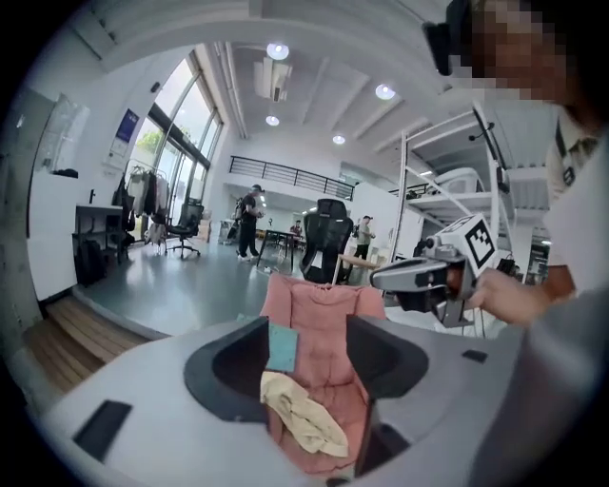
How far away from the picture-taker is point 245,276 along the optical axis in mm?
2233

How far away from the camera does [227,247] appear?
12.752 ft

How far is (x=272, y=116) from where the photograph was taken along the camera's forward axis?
438.3 cm

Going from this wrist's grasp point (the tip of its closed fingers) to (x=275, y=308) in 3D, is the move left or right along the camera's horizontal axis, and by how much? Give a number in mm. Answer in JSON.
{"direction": "left", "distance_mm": 151}

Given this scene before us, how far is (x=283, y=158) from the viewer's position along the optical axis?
6.12 metres

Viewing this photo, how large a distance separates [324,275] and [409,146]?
136.6 cm

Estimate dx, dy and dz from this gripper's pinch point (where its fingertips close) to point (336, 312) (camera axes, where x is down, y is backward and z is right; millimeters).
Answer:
(312, -607, 154)

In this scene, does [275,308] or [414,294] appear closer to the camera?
[414,294]

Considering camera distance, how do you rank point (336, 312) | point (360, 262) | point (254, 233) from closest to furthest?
1. point (336, 312)
2. point (360, 262)
3. point (254, 233)

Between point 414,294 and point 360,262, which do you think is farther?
point 360,262

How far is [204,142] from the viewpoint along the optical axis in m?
3.65

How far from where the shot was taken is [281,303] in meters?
0.66

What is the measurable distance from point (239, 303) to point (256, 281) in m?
0.69

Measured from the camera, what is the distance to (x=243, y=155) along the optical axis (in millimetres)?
5741

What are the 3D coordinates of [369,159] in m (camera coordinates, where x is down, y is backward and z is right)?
(-4.653, -6.748, 3.453)

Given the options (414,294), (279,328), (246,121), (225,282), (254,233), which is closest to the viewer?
(414,294)

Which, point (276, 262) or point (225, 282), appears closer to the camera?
point (225, 282)

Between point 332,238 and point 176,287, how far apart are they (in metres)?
1.89

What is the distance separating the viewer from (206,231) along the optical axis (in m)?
4.02

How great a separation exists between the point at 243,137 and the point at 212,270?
21.933 ft

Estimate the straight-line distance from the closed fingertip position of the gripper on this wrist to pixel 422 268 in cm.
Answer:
16.6

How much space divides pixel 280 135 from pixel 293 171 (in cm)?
193.6

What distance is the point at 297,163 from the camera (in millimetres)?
6280

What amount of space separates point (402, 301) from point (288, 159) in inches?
288.40

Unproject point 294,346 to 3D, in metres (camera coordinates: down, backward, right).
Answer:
(0.419, -0.512, -0.048)

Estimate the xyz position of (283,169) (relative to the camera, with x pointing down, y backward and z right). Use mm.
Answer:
(-3540, -6261, -1091)

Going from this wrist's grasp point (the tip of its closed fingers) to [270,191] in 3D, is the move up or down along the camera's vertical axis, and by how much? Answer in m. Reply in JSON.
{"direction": "up", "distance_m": 2.529}
